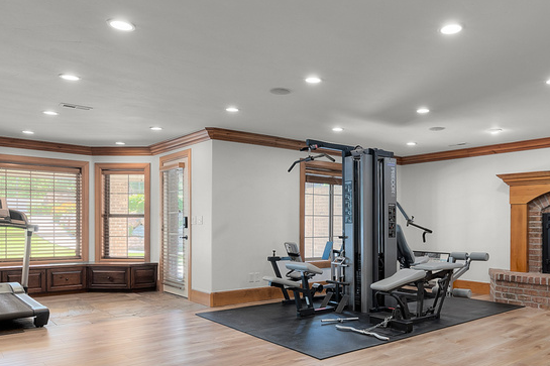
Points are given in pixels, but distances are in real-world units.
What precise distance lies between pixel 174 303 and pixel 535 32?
575cm

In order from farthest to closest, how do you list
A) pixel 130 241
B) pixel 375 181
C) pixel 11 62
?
pixel 130 241
pixel 375 181
pixel 11 62

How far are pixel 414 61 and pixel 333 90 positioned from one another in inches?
41.9

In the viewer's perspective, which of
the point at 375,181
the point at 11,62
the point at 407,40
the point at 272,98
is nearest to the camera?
the point at 407,40

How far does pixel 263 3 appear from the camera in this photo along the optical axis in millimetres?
2768

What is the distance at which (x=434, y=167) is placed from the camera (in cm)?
831

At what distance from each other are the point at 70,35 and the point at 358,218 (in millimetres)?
3680

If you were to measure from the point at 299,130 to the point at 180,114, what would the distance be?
1.70 metres

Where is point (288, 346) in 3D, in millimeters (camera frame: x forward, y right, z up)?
(4285, 144, -1587)

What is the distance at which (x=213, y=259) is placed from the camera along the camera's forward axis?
6511mm

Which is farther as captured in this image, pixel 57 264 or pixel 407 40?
pixel 57 264

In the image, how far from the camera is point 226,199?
6662mm

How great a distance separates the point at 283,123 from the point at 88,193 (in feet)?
13.6

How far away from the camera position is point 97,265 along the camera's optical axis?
8102 millimetres

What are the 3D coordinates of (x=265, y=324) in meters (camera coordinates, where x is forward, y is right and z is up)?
(5.25, -0.08, -1.66)

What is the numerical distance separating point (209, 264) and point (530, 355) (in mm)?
4284

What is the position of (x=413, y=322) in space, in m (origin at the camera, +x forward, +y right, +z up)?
(4.85, 1.57, -1.58)

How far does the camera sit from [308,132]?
6752mm

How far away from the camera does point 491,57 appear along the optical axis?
11.2 feet

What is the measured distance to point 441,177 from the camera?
8.18 meters

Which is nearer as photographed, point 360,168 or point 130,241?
point 360,168

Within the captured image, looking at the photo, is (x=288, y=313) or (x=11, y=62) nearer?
(x=11, y=62)

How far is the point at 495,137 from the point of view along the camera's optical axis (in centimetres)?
667
